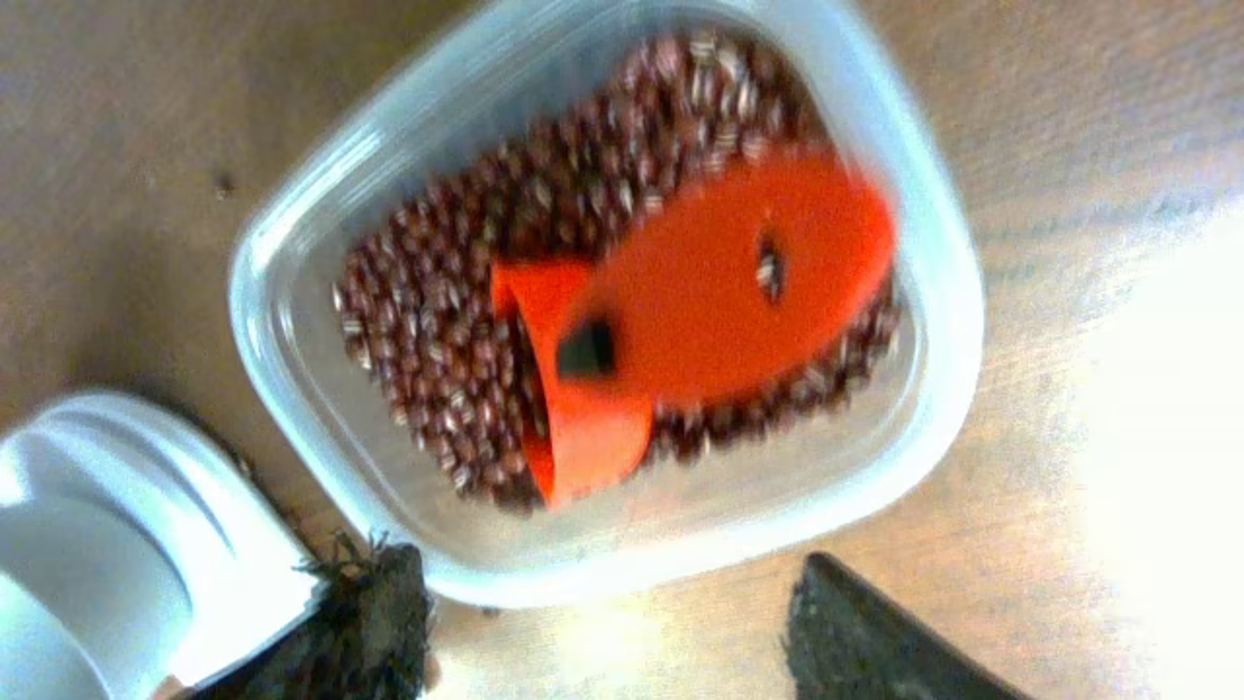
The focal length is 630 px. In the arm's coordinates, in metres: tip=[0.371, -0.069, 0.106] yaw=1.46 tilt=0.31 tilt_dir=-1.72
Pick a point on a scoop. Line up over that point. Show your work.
Scoop: at (735, 282)
Going straight down, the gripper lands at: (733, 318)
Offset right in the image: about 0.009 m
Offset up in the image: about 0.034 m
Image right, in the arm's axes = (cos(yaw), sin(yaw)) = (cos(1.46), sin(1.46)) = (0.111, 0.994)
Image up, in the arm's axes = (-sin(yaw), cos(yaw)) = (-0.994, 0.111)
Move = offset right * image right + offset up * image up = 0.009 * (0.111, 0.994) + 0.034 * (-0.994, 0.111) = (-0.033, 0.013) m
Goal = tip + move = (0.371, -0.069) + (-0.033, 0.013) = (0.338, -0.056) m
Distance to move = sqrt((-0.033)^2 + 0.013^2) = 0.035 m
Already lined up (within 0.02 m)? 0.035 >= 0.02, so no
